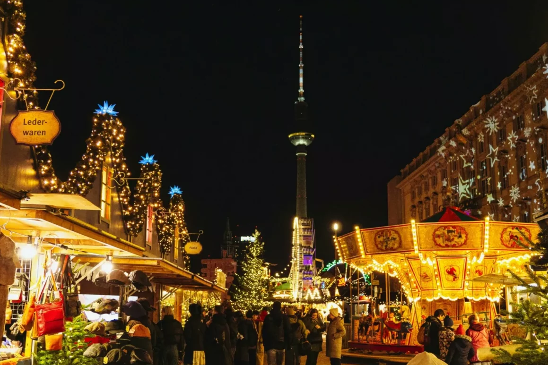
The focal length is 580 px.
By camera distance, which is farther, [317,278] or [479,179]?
[317,278]

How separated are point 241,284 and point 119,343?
165 feet

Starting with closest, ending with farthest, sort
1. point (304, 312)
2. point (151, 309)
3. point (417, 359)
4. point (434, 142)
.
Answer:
point (417, 359), point (151, 309), point (304, 312), point (434, 142)

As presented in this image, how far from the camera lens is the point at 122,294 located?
49.6 feet

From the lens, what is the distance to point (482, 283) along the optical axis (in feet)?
67.4

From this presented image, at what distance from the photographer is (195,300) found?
3330 cm

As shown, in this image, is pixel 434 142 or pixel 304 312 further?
pixel 434 142

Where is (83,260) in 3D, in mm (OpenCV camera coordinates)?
(-4369, 1806, 13208)

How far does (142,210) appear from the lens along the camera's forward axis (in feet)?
57.9

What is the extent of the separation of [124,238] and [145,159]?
2.73 metres

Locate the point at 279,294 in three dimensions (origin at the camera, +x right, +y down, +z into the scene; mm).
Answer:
(656, 13076, 66721)

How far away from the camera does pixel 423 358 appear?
6822 millimetres

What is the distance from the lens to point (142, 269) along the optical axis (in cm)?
1608

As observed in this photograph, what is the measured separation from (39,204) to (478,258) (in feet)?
53.9

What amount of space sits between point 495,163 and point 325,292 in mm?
23591

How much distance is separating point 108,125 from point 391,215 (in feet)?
209

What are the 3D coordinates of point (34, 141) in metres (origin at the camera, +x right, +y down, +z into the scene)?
(-3.29, -0.56, 7.94)

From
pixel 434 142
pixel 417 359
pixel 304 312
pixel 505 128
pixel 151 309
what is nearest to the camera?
pixel 417 359

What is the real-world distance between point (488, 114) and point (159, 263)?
3628cm

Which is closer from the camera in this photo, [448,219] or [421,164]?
[448,219]

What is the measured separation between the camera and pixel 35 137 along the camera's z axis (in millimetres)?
7916

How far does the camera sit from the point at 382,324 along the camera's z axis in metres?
22.1

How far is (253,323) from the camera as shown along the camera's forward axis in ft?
50.2
